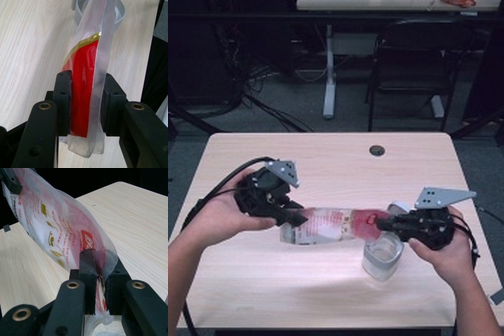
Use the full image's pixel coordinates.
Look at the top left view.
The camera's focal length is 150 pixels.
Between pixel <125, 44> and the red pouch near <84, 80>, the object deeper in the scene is pixel <125, 44>.
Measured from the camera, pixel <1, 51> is 31.9 centimeters away.
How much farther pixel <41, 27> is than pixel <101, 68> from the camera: 24.9 centimeters.
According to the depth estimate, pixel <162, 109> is 39.3 centimeters from the camera.
